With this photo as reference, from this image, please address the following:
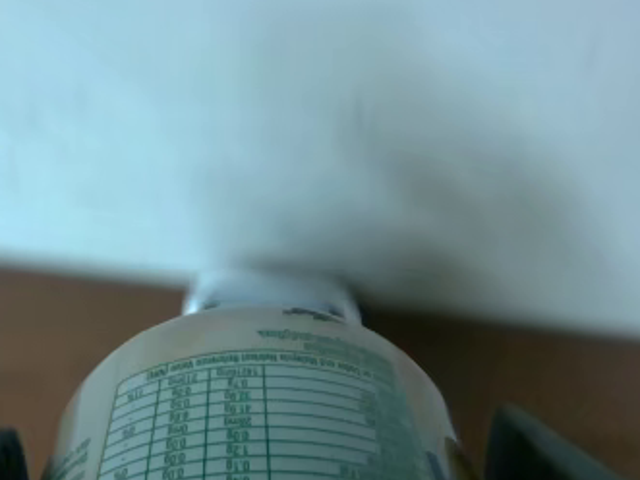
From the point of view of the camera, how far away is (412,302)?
39.9cm

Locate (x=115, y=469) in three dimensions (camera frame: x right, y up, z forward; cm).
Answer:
(-2.5, -2.7, 7.2)

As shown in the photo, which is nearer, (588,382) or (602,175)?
(602,175)

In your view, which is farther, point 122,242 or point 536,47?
point 122,242

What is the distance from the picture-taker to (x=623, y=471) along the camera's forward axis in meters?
0.362

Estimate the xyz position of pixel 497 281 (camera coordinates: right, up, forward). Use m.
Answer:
(0.099, -0.024, 0.368)

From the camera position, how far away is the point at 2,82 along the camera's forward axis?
27.6 centimetres

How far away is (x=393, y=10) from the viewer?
230 millimetres

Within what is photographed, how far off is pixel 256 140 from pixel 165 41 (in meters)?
0.062

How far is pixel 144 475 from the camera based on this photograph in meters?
0.070

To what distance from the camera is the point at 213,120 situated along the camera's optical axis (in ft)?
0.927

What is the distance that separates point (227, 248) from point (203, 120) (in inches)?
3.93

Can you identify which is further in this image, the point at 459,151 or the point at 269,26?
the point at 459,151

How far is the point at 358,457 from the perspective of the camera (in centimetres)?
7.4

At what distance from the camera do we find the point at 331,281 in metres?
0.384

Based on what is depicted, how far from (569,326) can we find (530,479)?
0.350m

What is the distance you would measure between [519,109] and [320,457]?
21.9cm
